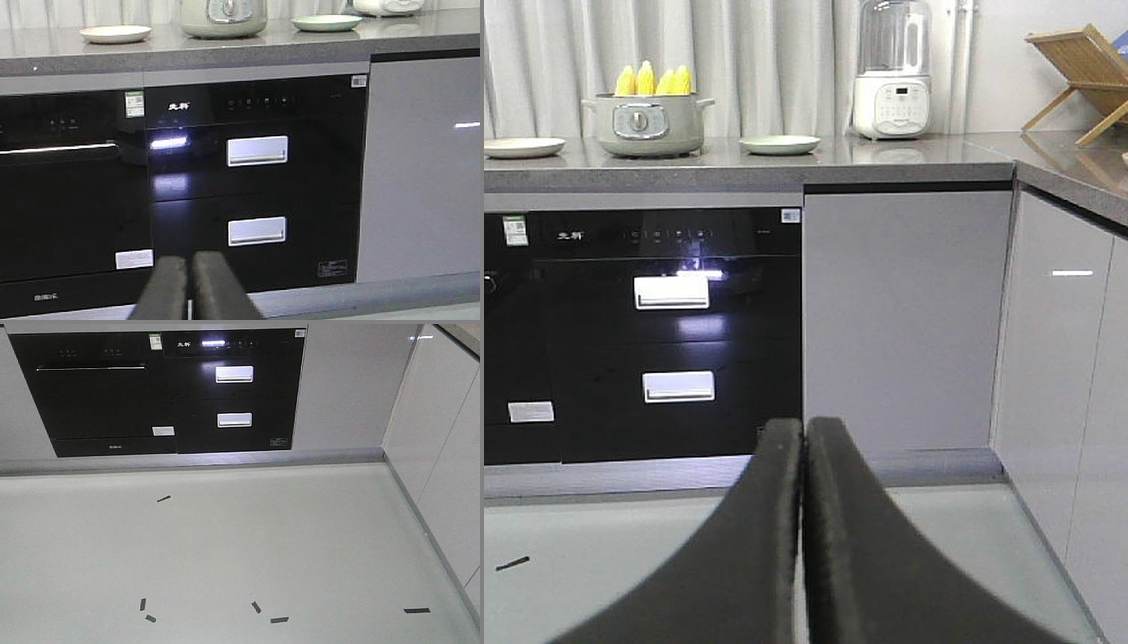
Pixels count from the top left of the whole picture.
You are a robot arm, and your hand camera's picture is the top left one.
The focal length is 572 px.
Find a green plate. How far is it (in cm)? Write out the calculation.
Position in the image: (326, 22)
Endpoints: (293, 23), (359, 23)
Size in pixels = 359 − 293 = 66 px
Actual size ≈ 18.0 cm
Depth = focal length × actual size / size in pixels = 572 × 18.0 / 66 = 156.0 cm
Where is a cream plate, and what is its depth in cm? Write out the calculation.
Position in the image: (117, 34)
Endpoints: (81, 35), (149, 35)
Size in pixels = 149 − 81 = 68 px
Actual size ≈ 18.2 cm
Depth = focal length × actual size / size in pixels = 572 × 18.2 / 68 = 153.1 cm
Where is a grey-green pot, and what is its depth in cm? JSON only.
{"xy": [223, 9], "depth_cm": 148.1}
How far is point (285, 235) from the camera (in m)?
1.622
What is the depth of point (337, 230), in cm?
163.9
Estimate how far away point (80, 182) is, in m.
1.479
